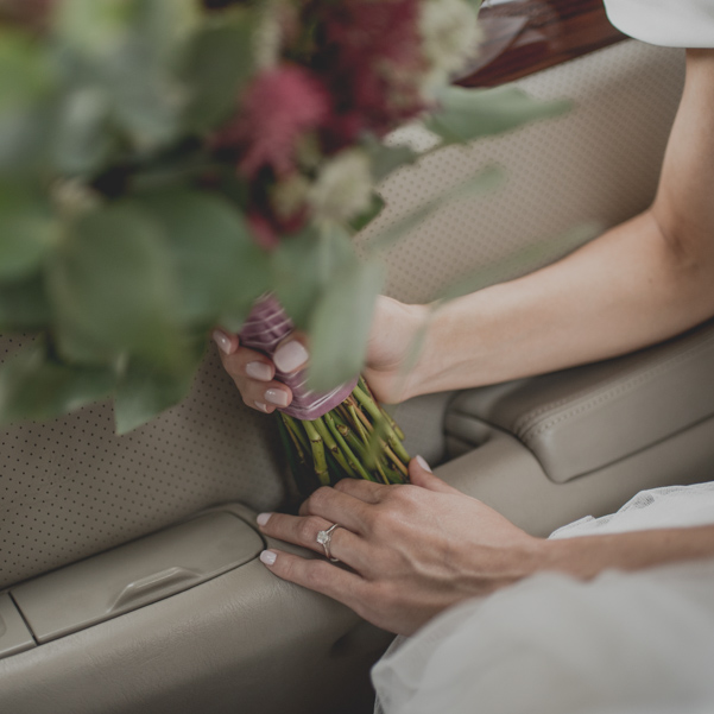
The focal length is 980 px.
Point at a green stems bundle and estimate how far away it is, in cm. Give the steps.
Pixel: (346, 443)
Edges: (284, 447), (403, 440)
Span in the image = √((403 − 284)² + (447 − 440)²) = 119 px
Actual span ≈ 8.3 cm
Depth = focal length × actual span ÷ span in the image = 980 × 8.3 ÷ 119 = 68.4 cm
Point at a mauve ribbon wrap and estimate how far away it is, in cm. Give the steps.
Pixel: (267, 341)
Edges: (252, 307), (323, 414)
Span in the image = √((323 − 252)² + (414 − 307)²) = 128 px
Actual span ≈ 7.6 cm
Depth = focal length × actual span ÷ span in the image = 980 × 7.6 ÷ 128 = 58.2 cm
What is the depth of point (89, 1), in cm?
35.3
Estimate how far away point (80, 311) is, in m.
0.367
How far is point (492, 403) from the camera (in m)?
0.829
